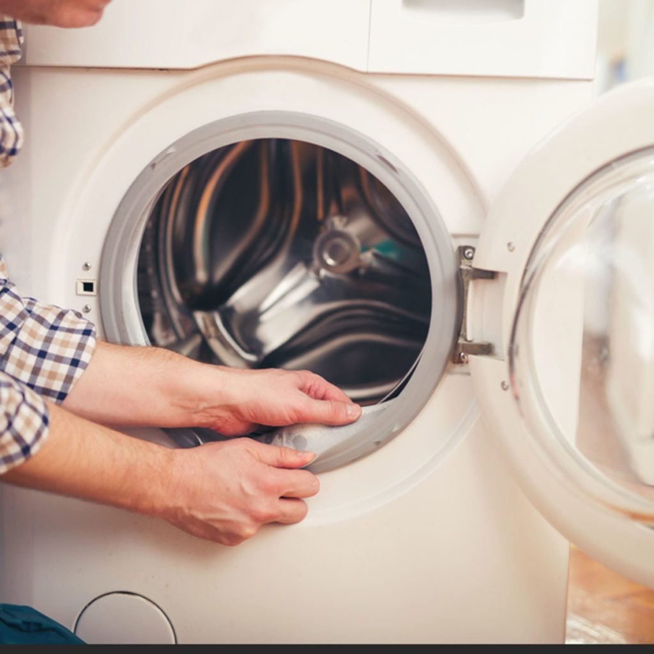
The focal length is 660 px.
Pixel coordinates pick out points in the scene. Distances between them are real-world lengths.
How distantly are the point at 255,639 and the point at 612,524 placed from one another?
42 centimetres

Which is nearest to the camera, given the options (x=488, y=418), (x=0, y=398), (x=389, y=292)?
(x=0, y=398)

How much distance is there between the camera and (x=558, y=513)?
0.64 m

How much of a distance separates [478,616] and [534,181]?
47 cm

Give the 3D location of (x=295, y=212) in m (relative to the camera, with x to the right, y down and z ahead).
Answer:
(-0.05, -0.19, 1.08)

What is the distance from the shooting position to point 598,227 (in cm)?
66

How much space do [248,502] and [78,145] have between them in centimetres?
45

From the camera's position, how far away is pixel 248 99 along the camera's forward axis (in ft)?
2.48

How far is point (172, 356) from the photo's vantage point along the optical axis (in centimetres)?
79

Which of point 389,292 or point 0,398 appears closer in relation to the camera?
point 0,398

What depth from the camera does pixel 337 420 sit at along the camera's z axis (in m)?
0.76

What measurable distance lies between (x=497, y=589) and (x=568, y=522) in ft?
0.46

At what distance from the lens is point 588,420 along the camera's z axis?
0.67 m

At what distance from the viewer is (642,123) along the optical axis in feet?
1.94

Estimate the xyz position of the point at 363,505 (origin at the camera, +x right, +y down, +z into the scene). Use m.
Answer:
(0.04, 0.20, 0.74)

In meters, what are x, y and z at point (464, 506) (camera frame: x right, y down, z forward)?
(0.15, 0.20, 0.72)

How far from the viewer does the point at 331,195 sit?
3.43 ft

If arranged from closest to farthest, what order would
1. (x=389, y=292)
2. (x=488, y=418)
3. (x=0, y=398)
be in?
1. (x=0, y=398)
2. (x=488, y=418)
3. (x=389, y=292)

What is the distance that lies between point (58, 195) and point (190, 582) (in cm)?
48

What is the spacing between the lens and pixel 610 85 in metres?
0.92

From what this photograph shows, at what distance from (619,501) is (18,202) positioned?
2.40 feet

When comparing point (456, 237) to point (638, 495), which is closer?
point (638, 495)

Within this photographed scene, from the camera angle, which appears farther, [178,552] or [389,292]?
[389,292]
